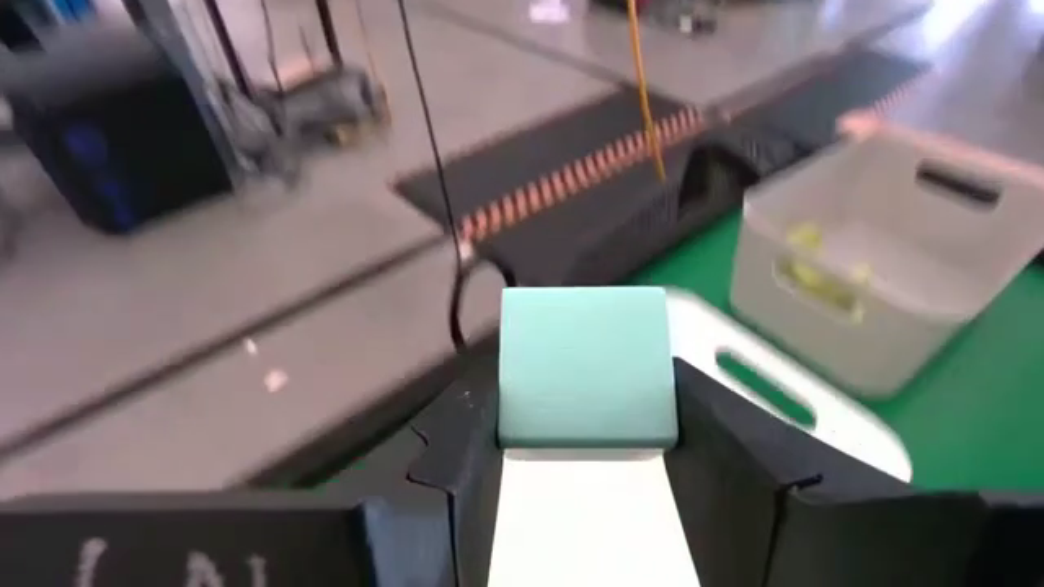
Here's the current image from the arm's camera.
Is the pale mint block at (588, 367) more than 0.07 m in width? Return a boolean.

false

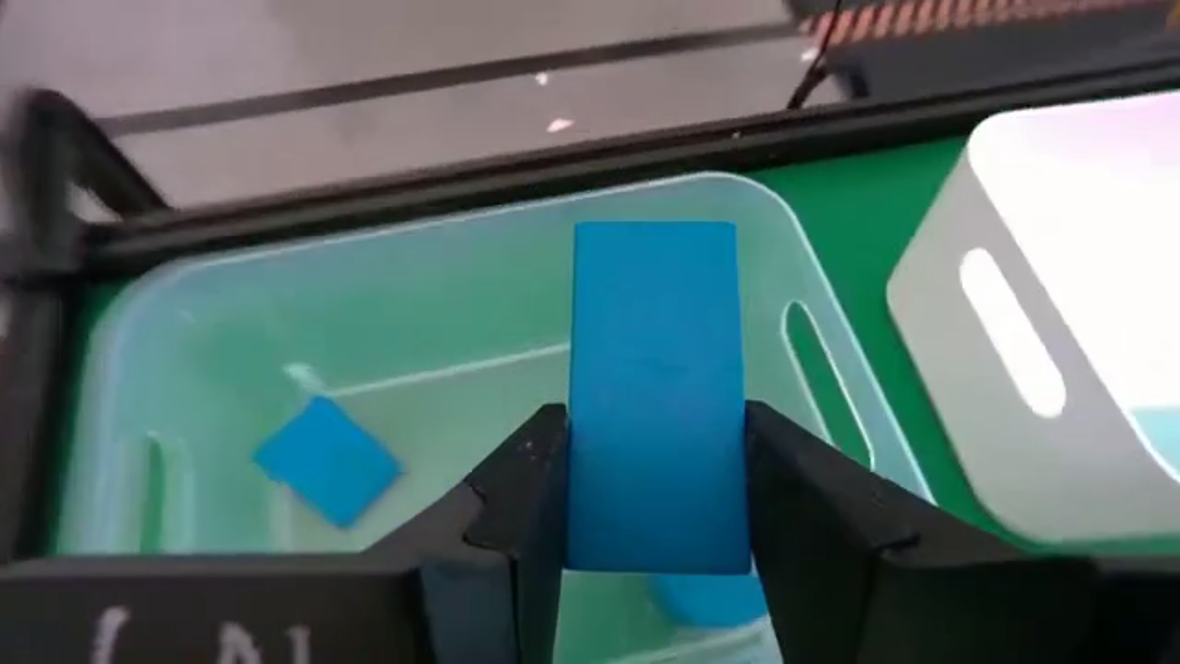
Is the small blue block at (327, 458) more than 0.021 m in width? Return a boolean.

true

